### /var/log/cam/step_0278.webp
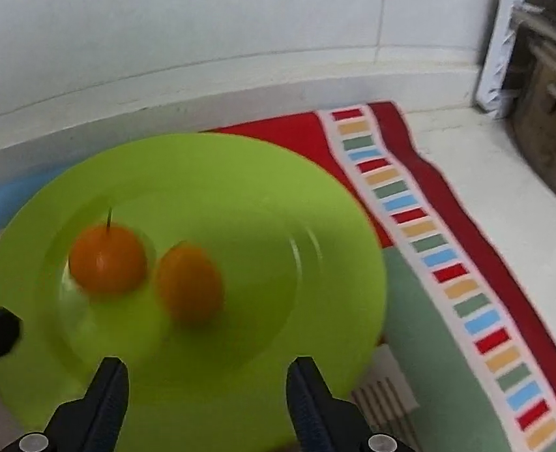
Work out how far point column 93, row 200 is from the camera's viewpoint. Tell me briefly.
Point column 93, row 200 sits about 238 mm away.
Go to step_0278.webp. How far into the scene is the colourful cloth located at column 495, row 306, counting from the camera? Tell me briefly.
Around 215 mm.
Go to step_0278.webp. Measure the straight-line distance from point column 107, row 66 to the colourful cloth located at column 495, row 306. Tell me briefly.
Approximately 296 mm.
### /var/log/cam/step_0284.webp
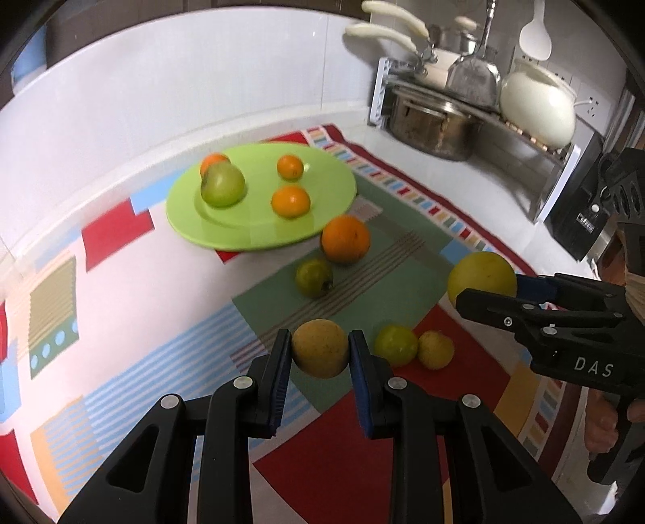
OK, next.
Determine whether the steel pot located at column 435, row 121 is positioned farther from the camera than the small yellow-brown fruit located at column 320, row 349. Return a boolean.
true
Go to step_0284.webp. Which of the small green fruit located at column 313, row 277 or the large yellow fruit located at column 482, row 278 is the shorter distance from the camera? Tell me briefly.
The large yellow fruit is closer to the camera.
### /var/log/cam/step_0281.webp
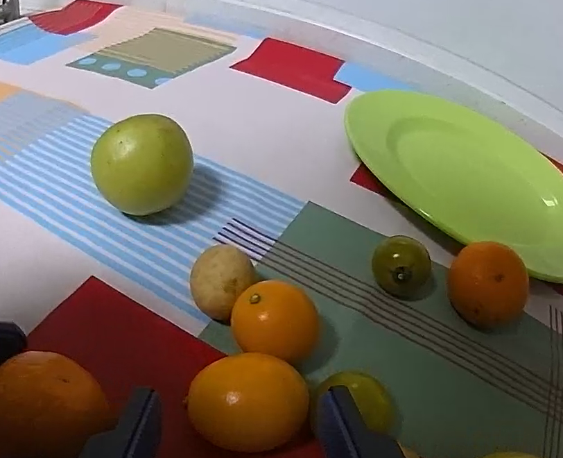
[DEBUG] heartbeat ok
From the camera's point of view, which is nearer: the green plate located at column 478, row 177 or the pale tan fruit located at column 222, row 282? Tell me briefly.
The pale tan fruit is nearer.
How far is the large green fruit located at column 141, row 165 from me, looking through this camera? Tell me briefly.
Approximately 178 mm.
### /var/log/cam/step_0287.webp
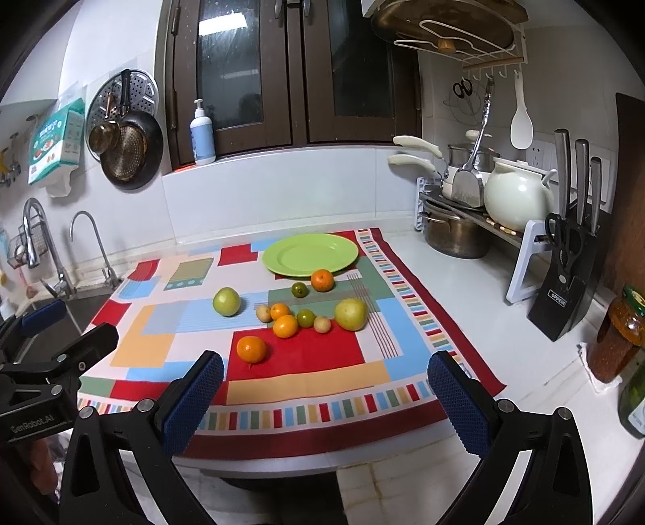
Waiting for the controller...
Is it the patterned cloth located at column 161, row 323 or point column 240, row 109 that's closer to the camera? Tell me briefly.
The patterned cloth located at column 161, row 323 is closer.
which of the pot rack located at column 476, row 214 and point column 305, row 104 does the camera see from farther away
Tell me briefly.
The more distant is point column 305, row 104.
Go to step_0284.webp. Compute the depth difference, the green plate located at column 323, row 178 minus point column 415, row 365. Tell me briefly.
Around 125 mm deeper.
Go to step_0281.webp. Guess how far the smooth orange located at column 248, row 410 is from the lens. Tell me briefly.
About 116 mm from the camera.
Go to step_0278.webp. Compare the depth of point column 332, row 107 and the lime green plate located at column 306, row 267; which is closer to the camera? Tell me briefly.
The closer one is the lime green plate located at column 306, row 267.
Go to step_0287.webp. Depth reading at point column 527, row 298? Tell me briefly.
Around 394 mm.
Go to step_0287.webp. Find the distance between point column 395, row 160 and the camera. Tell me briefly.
I'd estimate 591 mm.
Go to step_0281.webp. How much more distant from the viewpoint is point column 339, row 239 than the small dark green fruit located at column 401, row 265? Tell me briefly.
About 37 mm.
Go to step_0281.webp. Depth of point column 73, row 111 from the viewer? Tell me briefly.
275 mm from the camera.
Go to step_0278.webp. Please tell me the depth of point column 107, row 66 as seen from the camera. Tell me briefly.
Its depth is about 246 mm.
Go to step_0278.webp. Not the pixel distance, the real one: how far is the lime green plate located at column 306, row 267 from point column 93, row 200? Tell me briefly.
My estimate is 141 mm.
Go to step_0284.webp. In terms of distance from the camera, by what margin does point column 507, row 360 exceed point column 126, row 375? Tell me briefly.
I'd say 26 mm.
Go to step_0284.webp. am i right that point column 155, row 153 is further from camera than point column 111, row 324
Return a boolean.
true
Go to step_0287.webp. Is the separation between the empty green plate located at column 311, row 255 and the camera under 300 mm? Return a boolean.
false
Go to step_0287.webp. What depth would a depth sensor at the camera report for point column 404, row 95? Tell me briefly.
Roughly 580 mm from the viewpoint.
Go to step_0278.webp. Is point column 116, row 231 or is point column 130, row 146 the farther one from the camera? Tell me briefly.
Point column 130, row 146 sits farther back.
